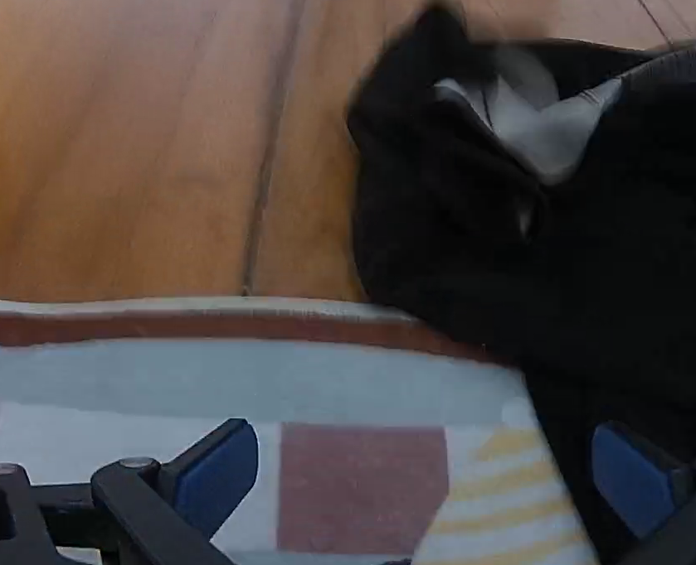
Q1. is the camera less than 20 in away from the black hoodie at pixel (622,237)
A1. Yes

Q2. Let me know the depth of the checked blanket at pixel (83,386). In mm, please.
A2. 256

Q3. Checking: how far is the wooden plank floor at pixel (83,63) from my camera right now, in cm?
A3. 40.2

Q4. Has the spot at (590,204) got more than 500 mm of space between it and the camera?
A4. No

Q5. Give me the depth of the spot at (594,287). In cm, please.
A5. 26.6

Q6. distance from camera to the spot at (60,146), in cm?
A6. 35.1

